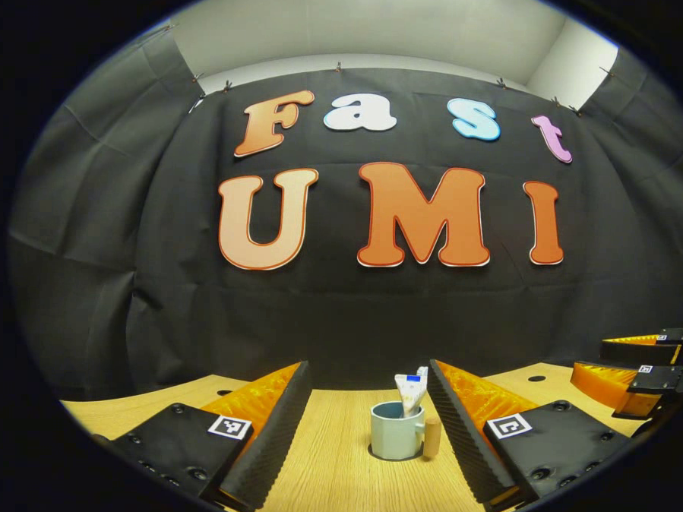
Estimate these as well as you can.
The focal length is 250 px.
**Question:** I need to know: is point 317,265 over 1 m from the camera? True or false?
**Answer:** False

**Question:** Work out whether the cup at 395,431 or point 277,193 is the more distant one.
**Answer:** point 277,193

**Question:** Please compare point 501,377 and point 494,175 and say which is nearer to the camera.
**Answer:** point 501,377

